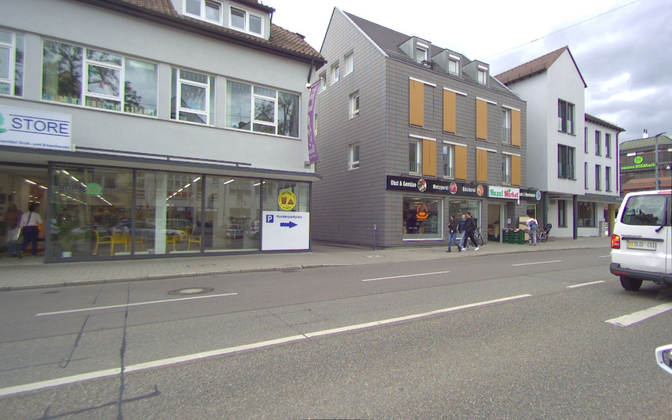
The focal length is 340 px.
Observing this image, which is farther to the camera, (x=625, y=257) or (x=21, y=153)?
(x=21, y=153)

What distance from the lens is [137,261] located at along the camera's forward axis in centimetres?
1041

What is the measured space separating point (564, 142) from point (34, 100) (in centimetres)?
2978

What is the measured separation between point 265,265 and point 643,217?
889cm

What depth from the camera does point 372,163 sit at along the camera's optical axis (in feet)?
56.6

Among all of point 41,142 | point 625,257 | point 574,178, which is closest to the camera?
point 625,257

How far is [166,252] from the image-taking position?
39.6ft

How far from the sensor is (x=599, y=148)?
33.6 meters

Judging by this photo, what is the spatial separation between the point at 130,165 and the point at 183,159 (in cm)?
193

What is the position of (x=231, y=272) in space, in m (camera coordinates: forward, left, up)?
(9.46, 2.93, -1.57)

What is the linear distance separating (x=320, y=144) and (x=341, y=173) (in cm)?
331

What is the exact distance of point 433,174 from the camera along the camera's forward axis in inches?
721

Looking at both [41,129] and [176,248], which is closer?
[41,129]

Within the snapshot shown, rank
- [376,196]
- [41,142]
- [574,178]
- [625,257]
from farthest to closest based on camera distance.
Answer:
[574,178] → [376,196] → [41,142] → [625,257]

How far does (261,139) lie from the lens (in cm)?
1365

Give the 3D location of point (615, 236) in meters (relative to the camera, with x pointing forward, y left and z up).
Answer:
(6.65, -5.34, -0.44)

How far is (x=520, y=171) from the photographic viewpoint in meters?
22.4

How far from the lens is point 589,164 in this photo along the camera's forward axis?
32.6m

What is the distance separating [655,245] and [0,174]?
20976 millimetres

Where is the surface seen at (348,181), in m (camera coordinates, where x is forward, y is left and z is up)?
(19.21, -0.54, 1.68)

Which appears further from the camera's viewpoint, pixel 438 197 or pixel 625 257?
pixel 438 197

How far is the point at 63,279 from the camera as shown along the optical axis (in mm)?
7721

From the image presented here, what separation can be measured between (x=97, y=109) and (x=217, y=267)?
6.43 meters
